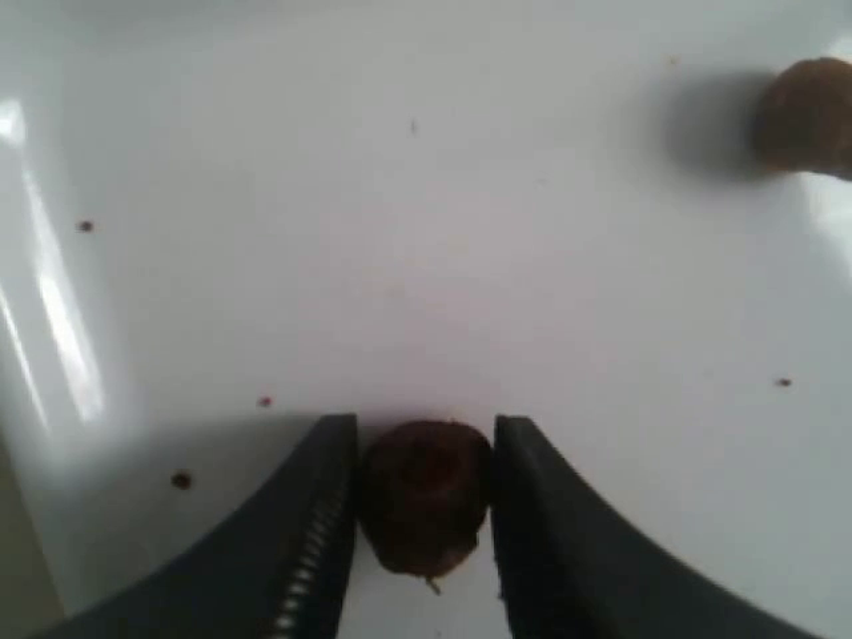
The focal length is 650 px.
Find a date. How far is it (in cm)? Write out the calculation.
Pixel: (425, 501)
Endpoints: (356, 501), (487, 508)
Span in the image = sqrt((487 - 356)^2 + (508 - 501)^2) = 131 px
Real span: about 2.2 cm
Distance from the camera = focal length * real span / span in the image = 650 * 2.2 / 131 = 10.9 cm
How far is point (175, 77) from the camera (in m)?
0.110
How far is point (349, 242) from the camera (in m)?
0.119
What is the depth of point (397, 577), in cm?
13.0
